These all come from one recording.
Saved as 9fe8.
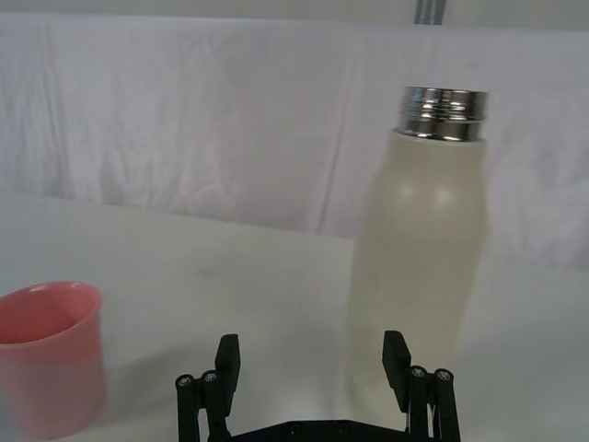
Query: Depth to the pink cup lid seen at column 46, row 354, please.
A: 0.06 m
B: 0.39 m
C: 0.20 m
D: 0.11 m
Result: C: 0.20 m
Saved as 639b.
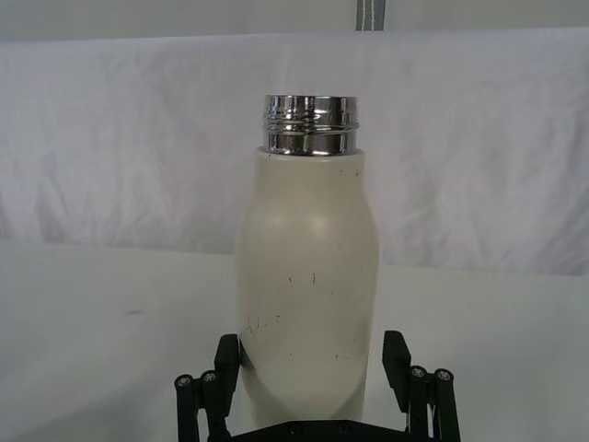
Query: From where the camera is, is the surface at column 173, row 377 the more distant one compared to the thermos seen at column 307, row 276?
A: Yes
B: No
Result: A: Yes
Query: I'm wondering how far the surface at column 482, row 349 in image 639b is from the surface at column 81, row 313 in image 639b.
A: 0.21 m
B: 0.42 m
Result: B: 0.42 m
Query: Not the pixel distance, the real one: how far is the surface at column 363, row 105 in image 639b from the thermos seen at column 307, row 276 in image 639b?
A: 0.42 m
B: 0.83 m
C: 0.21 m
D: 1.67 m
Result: A: 0.42 m
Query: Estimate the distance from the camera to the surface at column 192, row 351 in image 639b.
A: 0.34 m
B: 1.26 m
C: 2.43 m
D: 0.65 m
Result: A: 0.34 m
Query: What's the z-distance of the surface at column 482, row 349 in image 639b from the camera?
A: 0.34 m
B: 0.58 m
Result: A: 0.34 m
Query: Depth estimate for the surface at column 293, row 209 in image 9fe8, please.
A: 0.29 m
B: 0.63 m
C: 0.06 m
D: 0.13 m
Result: B: 0.63 m
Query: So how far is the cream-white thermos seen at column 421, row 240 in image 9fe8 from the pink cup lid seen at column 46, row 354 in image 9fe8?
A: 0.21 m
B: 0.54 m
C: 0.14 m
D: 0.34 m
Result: A: 0.21 m
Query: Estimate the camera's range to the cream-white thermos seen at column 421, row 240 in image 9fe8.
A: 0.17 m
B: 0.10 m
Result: A: 0.17 m
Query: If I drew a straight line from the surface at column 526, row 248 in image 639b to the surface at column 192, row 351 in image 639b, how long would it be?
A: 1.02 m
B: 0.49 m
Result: B: 0.49 m
